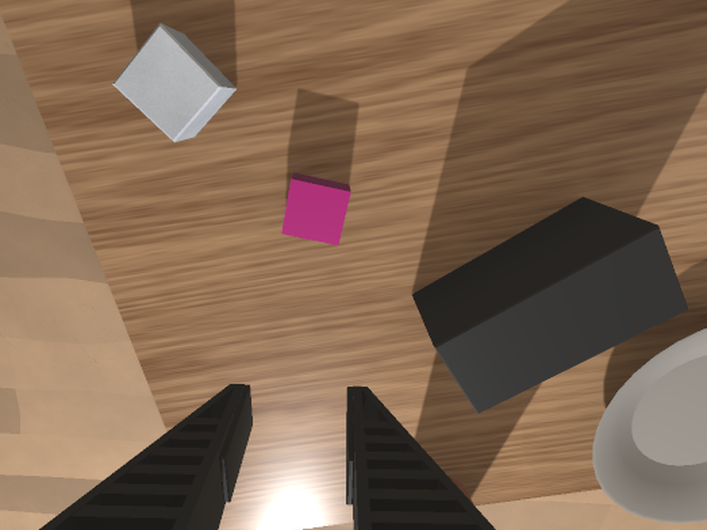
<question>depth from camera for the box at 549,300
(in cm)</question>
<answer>20.8 centimeters.</answer>
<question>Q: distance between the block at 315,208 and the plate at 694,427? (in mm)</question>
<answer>322 millimeters.</answer>
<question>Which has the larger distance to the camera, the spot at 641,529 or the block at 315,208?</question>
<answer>The spot at 641,529.</answer>
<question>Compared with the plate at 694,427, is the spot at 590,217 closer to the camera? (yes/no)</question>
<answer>Yes.</answer>
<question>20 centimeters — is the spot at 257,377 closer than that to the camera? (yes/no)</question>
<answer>No.</answer>
